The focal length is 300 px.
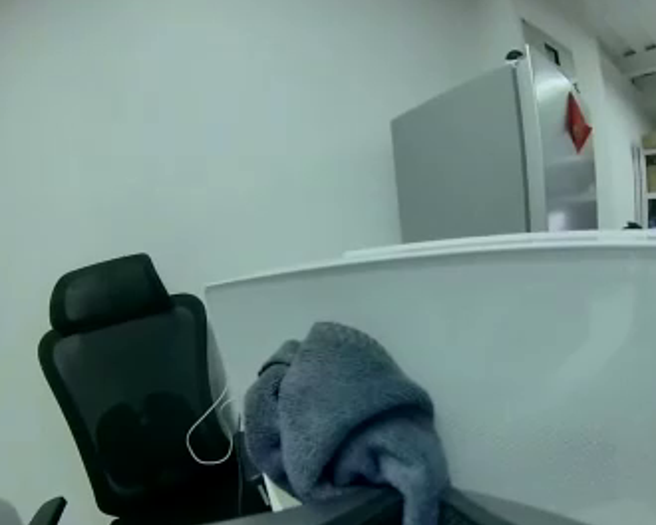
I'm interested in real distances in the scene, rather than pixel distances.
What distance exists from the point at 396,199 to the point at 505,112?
57.5cm

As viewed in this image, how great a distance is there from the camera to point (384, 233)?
3.899 feet

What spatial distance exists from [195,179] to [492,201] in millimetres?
897

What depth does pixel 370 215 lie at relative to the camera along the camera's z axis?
46.19 inches

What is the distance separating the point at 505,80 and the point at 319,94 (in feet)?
2.199

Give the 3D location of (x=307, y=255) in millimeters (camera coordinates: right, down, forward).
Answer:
(-73, -25, 1102)

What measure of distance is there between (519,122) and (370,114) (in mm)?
652

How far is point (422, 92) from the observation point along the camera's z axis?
4.111ft

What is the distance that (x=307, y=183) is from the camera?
3.639 feet

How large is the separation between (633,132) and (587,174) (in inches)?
98.74

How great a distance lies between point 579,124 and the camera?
2.216 feet

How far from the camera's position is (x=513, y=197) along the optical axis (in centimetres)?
67.9

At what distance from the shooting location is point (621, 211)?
5.748 ft

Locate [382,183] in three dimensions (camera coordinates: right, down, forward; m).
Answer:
(0.202, -0.311, 1.191)

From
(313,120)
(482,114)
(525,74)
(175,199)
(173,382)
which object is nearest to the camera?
(525,74)

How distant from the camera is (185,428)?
2.662 feet

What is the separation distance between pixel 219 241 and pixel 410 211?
637 millimetres

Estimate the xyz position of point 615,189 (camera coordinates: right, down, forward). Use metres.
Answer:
(2.140, -0.736, 1.699)

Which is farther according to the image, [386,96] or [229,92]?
[386,96]

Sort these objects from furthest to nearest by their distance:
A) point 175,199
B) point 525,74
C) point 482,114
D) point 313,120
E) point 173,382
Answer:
point 313,120 > point 175,199 > point 173,382 > point 482,114 > point 525,74

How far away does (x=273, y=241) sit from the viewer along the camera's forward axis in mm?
1073

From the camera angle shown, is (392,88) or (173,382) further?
(392,88)

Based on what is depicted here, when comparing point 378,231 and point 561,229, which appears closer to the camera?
point 561,229
